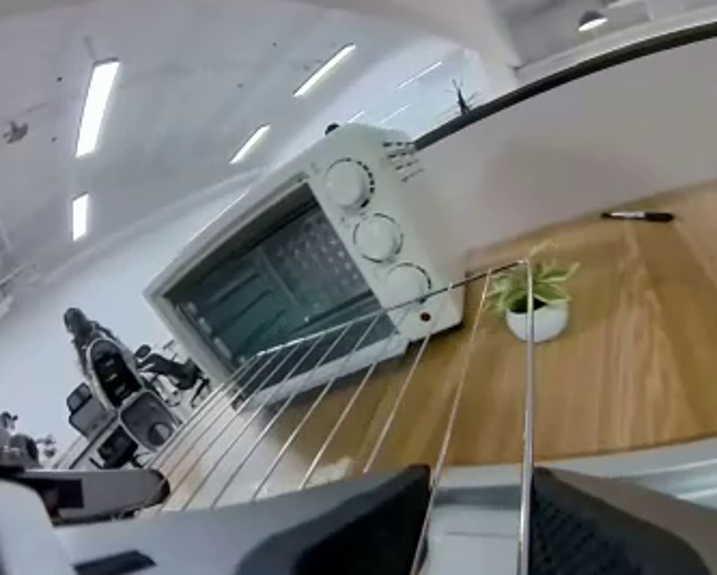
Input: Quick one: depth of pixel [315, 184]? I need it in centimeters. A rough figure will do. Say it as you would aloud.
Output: thirty-five centimetres
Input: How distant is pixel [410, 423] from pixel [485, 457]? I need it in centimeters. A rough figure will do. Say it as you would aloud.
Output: ten centimetres
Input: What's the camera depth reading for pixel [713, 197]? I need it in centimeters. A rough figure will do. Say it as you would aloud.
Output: twenty-seven centimetres
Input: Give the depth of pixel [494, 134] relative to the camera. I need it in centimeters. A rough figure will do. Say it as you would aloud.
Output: fifty-one centimetres
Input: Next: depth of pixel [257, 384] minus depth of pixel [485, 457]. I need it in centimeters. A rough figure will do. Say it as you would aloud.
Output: thirty-five centimetres
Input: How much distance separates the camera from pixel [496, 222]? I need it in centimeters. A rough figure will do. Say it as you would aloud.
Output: fifty-eight centimetres
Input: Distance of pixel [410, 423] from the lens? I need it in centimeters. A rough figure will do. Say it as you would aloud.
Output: thirty centimetres
